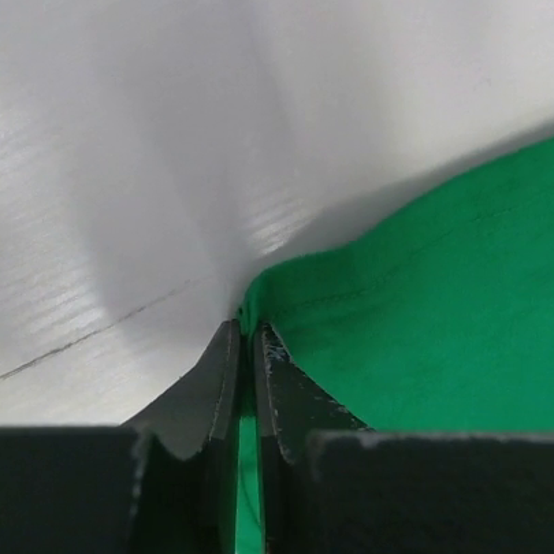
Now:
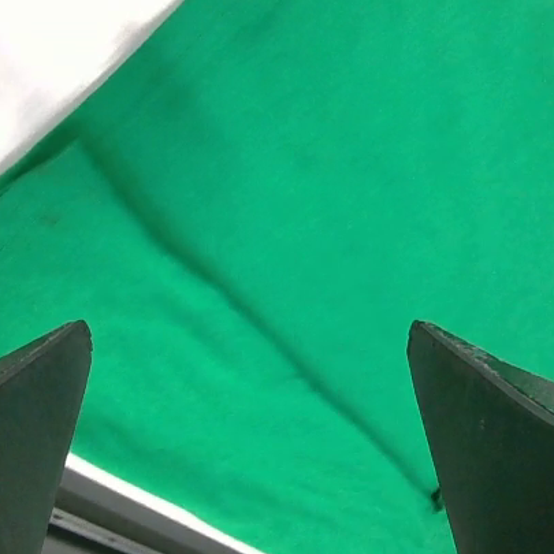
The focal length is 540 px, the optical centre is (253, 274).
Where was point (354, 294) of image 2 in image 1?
hidden
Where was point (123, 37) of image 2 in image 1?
[345, 184]
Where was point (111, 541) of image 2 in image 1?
out of view
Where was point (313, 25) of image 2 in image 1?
out of view
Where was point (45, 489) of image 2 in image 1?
on the gripper
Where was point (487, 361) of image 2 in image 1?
on the gripper
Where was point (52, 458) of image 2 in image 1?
on the gripper
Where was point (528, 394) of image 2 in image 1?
on the gripper
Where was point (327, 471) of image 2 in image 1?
out of view
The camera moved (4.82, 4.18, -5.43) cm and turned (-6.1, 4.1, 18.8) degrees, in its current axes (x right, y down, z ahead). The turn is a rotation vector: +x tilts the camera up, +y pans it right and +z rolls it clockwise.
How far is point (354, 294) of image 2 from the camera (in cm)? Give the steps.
Same point in image 1: hidden, so can't triangulate
Estimated depth ≈ 27.8 cm
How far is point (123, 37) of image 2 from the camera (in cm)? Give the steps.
Same point in image 1: (345, 184)
Lens distortion: small
Without the rotation = (345, 184) rotated by (6.1, -4.1, -18.8) degrees = (264, 106)
Parallax in x = 264 - 123 = 141 px
Pixels from centre = 264 - 253 = 11 px
Depth = (focal length · move right - pixels from centre · move ahead) / parallax = (540 · 4.82 - 11 · (-5.43)) / 141 = (2602.8 - (-59.73)) / 141 = 2662.53 / 141 = 18.9 cm
